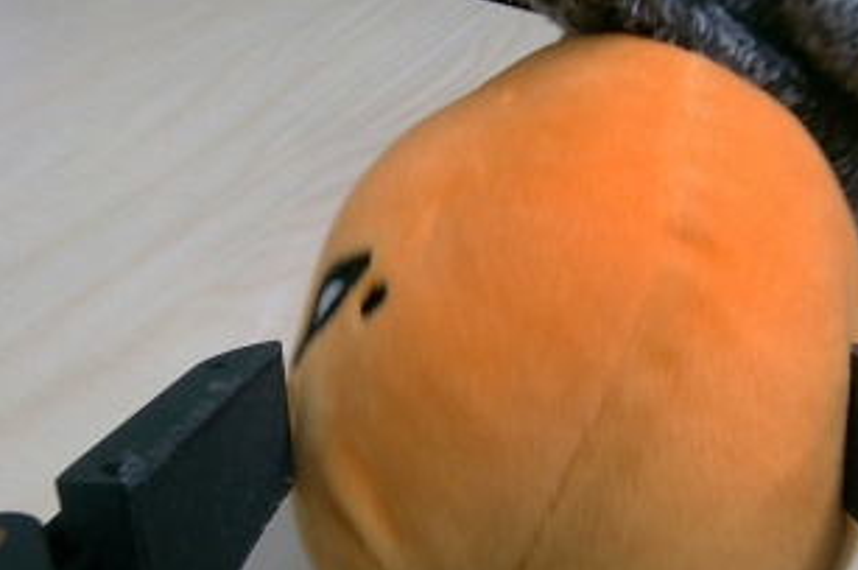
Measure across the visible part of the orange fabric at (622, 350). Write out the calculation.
Actual span ≈ 7.7 cm
Opposite edges: (306, 350), (848, 350)
Span in the image = 848 - 306 = 542 px
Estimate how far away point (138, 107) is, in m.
0.284
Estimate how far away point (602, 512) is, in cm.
7.0
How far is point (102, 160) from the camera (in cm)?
25.2
